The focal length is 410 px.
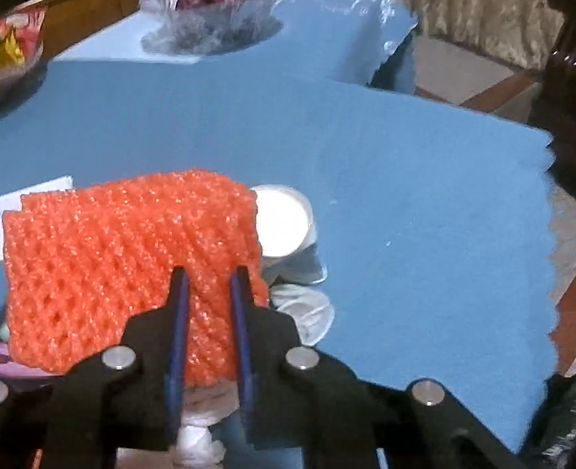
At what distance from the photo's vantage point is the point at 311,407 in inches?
2.79

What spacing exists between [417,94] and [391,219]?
1.386 m

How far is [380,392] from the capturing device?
7.6 cm

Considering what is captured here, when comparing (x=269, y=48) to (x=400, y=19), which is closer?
(x=269, y=48)

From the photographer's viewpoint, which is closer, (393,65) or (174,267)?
(174,267)

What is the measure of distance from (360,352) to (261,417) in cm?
19.6

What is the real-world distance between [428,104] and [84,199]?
0.408 m

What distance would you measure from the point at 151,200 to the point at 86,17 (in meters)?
1.328

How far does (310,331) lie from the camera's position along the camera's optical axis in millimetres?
236

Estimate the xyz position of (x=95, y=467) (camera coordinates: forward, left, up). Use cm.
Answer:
(4.9, 2.6, -3.6)

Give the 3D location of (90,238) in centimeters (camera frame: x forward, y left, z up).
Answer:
(11.2, 5.8, -0.2)

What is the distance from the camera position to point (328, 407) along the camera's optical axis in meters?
0.068

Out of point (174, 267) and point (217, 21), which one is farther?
point (217, 21)

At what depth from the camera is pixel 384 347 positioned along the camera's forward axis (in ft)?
0.839

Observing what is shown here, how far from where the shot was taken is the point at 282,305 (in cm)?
23.6

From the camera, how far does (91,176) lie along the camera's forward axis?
38.9 centimetres

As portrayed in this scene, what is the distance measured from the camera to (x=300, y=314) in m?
0.236

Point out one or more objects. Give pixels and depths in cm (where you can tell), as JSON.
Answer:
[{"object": "orange foam net", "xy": [134, 258]}, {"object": "paper cup", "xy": [285, 224], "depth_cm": 23.5}]
